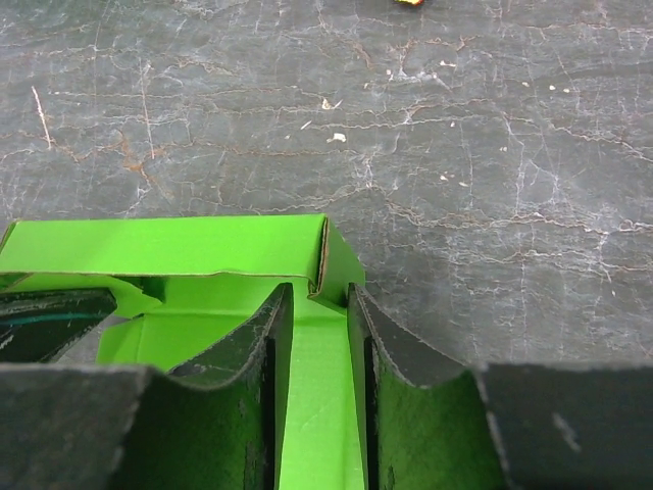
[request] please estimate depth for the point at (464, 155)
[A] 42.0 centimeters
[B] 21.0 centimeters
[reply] [B] 21.0 centimeters
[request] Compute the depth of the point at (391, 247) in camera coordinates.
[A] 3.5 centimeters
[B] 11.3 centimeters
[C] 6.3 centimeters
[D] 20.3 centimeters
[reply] [D] 20.3 centimeters
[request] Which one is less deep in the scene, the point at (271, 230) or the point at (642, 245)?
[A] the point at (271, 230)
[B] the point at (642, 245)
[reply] [A] the point at (271, 230)
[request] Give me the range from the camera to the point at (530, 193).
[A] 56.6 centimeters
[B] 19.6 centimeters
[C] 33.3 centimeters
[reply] [B] 19.6 centimeters
